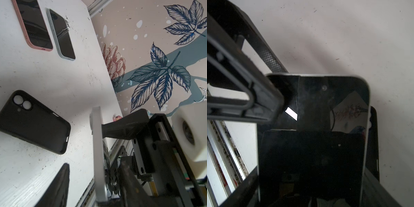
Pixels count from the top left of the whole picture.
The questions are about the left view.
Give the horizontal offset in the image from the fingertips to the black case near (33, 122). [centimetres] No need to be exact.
Something like 12 centimetres left.
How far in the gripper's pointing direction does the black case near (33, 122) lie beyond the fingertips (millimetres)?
The black case near (33, 122) is 128 millimetres ahead.
